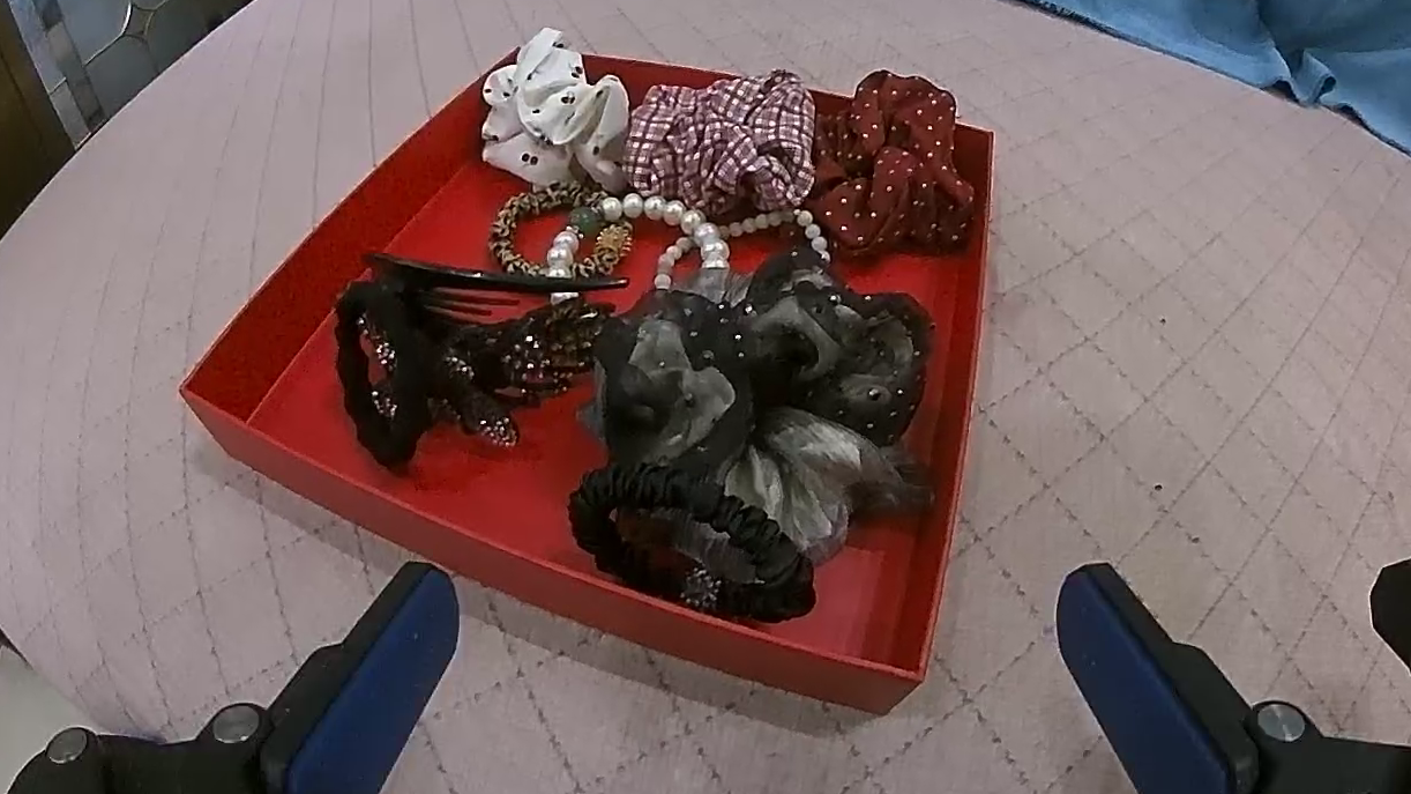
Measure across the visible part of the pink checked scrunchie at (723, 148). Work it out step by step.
Real size ≈ 7.2 cm
Opposite edges: (625, 152), (812, 138)
Size in pixels = sqrt((812 - 625)^2 + (152 - 138)^2) = 188 px
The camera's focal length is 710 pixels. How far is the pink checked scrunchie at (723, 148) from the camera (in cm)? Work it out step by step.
Depth = focal length * real size / size in pixels = 710 * 7.2 / 188 = 27.2 cm
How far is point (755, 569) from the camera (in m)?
0.157
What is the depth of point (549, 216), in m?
0.279
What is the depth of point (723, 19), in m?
0.418
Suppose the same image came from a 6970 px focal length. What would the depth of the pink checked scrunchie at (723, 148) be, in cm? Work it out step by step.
Depth = focal length * real size / size in pixels = 6970 * 7.2 / 188 = 266.9 cm
